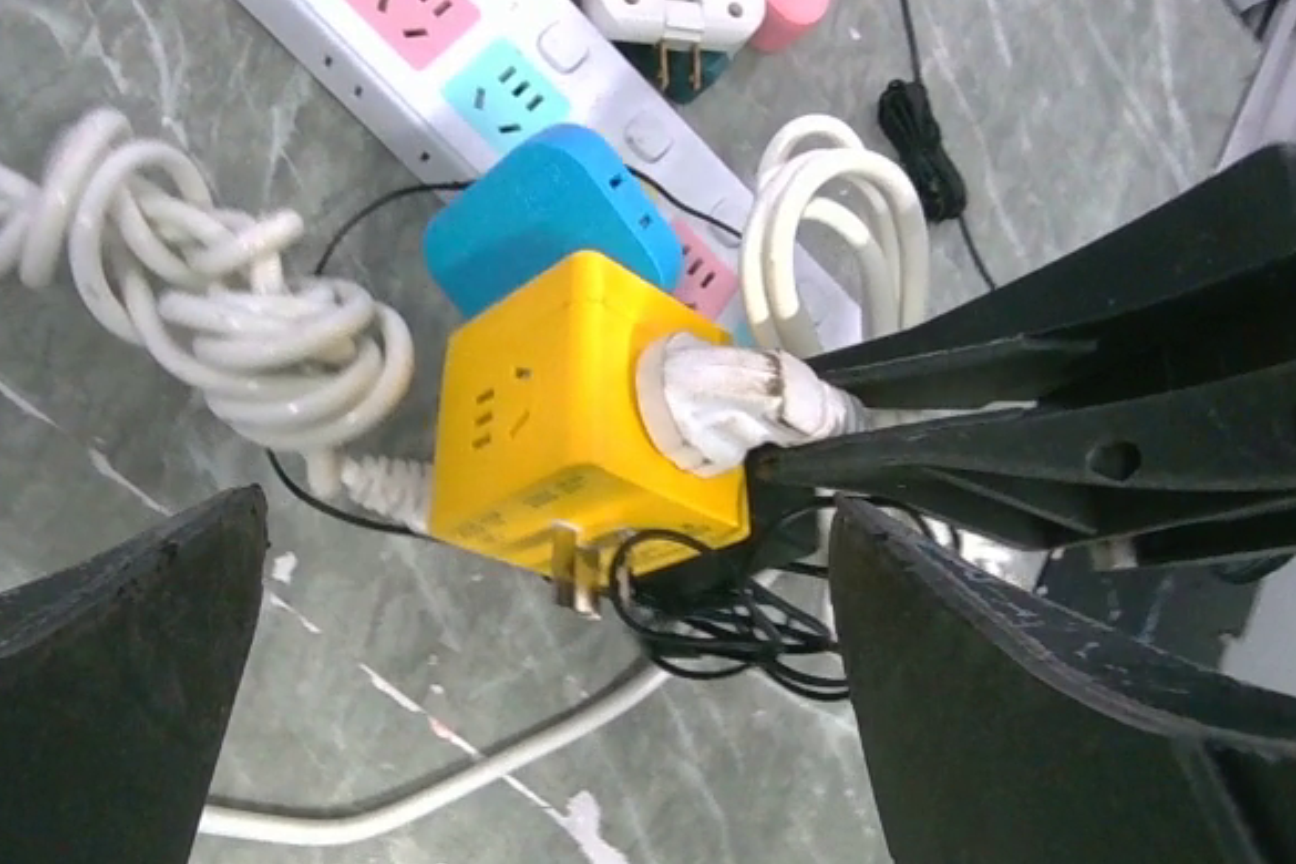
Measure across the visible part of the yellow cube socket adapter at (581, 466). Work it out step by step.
Physical size ≈ 8.2 cm
Edges: (556, 265), (598, 594)
Apparent size = √((598 - 556)² + (594 - 265)²) = 332 px
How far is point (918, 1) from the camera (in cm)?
45.2
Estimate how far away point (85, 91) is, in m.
0.285
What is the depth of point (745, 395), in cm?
21.0
